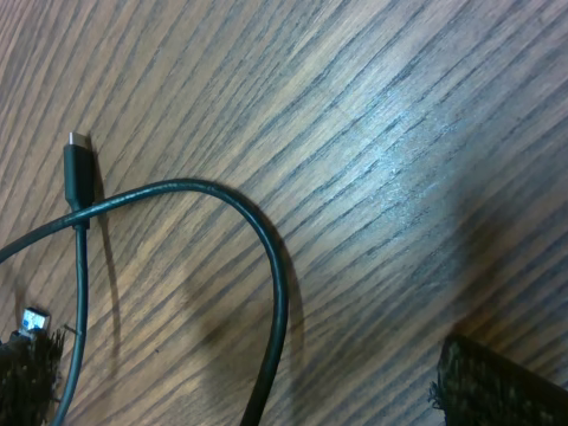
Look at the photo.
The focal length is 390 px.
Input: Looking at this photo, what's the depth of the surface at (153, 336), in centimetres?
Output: 15.3 cm
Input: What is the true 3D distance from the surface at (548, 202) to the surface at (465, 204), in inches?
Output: 0.7 in
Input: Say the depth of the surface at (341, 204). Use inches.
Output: 4.8 in
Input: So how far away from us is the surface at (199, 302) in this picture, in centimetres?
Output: 14.4 cm
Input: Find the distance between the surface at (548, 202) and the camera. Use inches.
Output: 4.0 in
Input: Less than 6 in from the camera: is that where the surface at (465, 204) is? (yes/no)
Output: Yes
